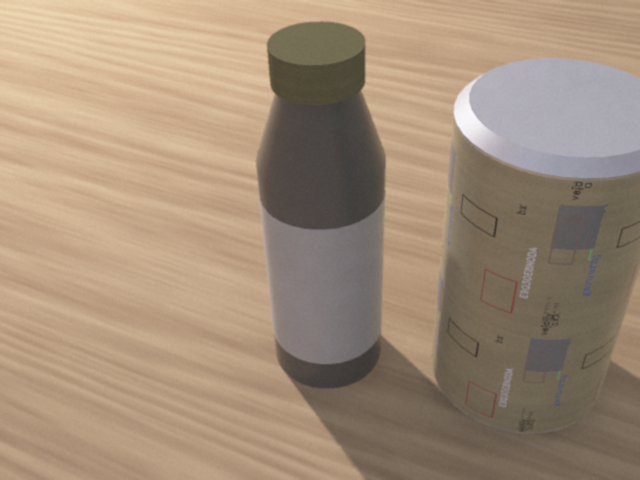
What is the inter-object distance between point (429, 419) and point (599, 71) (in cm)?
13.9

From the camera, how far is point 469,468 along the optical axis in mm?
270

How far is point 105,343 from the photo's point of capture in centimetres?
32.2

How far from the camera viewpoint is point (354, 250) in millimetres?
256

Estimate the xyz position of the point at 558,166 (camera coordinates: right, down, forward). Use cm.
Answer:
(6.4, -2.0, 20.3)

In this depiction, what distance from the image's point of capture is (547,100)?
22.6 centimetres

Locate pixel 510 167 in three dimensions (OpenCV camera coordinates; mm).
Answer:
(53, -20, 209)

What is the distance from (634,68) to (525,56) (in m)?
0.070

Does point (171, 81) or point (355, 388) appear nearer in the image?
point (355, 388)

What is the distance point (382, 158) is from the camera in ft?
0.816

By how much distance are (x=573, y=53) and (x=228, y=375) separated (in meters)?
0.344

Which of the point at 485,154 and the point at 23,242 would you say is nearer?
the point at 485,154

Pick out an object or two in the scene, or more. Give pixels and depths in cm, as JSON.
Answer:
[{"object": "can", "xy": [537, 241], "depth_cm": 21.9}]

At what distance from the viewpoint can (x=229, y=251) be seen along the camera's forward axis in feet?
1.198

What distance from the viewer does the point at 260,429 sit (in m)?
0.285

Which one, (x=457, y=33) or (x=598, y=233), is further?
(x=457, y=33)

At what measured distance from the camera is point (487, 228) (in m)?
0.227

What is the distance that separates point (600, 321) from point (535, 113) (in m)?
0.072
